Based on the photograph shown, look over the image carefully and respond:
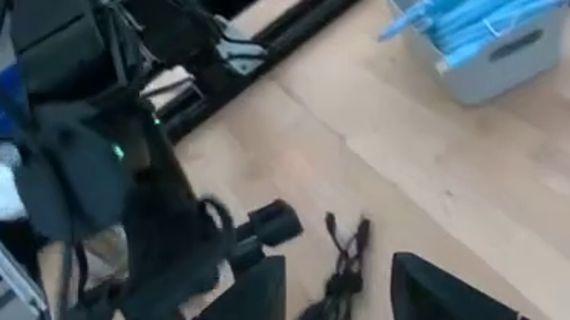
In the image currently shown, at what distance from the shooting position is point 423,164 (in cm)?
52.5

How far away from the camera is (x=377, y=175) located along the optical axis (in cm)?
54.2

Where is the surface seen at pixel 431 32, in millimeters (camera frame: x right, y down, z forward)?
(151, -131, 516)

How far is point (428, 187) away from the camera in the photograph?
505 mm

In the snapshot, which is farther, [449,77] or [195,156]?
[195,156]

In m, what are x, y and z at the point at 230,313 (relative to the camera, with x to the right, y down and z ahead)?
(-0.008, 0.023, 0.073)

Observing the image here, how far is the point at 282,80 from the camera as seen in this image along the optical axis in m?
0.721

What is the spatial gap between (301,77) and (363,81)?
0.327 ft

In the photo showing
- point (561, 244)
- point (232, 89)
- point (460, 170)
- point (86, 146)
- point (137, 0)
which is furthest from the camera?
point (232, 89)

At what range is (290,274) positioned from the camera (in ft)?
1.663

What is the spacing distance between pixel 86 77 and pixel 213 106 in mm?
425

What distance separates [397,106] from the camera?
593 mm

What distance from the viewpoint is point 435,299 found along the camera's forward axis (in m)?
0.078

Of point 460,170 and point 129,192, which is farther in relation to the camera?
point 460,170

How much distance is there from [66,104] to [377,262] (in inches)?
12.47

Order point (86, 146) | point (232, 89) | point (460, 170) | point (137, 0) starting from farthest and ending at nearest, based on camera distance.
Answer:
point (232, 89) → point (137, 0) → point (460, 170) → point (86, 146)

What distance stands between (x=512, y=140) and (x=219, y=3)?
208.0 centimetres

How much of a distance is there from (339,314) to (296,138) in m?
0.254

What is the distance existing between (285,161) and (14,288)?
1.267ft

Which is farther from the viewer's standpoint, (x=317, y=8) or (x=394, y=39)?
(x=317, y=8)

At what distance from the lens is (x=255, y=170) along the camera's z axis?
62.6 centimetres

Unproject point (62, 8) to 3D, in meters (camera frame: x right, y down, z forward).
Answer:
(-0.146, -0.099, 0.328)

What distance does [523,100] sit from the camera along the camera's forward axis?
524 millimetres
